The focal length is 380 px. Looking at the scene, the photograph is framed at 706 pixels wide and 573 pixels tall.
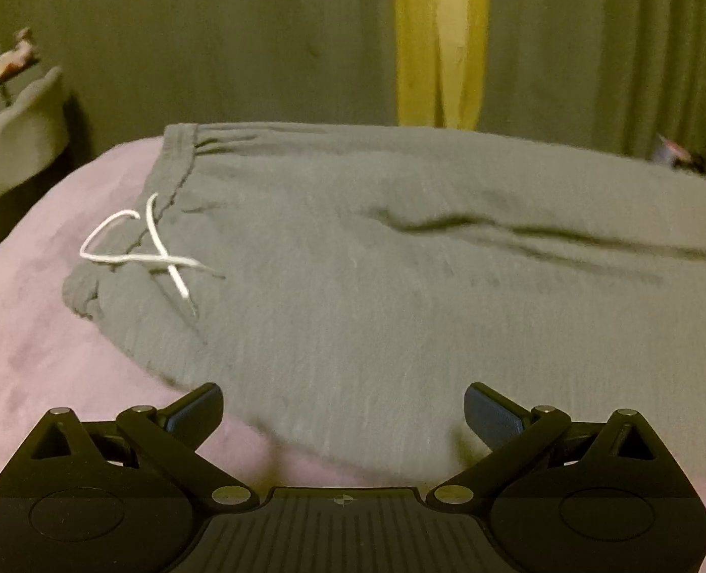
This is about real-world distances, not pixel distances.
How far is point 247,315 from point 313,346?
0.181 ft

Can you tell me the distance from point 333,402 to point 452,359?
81 millimetres

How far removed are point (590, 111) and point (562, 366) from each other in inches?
52.31

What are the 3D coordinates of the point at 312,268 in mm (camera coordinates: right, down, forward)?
(-31, -14, 292)

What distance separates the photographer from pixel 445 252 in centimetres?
30.6

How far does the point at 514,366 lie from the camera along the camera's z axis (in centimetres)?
23.0

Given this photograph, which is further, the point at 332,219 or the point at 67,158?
the point at 67,158

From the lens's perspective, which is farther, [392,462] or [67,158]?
[67,158]

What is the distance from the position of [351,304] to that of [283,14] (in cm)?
113.1

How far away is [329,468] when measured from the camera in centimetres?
19.7

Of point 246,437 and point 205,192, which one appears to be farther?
point 205,192

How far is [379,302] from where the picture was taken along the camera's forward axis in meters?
0.271

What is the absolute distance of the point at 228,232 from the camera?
326 mm

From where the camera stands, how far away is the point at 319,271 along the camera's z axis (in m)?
0.291

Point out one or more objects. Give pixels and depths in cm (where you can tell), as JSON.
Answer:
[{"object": "yellow strip", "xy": [437, 47], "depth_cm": 100.9}, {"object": "pale chair", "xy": [23, 132]}, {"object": "purple bedspread", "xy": [12, 345]}, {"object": "white drawstring", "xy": [161, 260], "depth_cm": 28.7}]

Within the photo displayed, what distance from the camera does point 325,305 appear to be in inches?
10.56

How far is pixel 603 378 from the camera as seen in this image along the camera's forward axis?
0.728ft

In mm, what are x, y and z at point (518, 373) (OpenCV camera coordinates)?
(108, 55, 227)
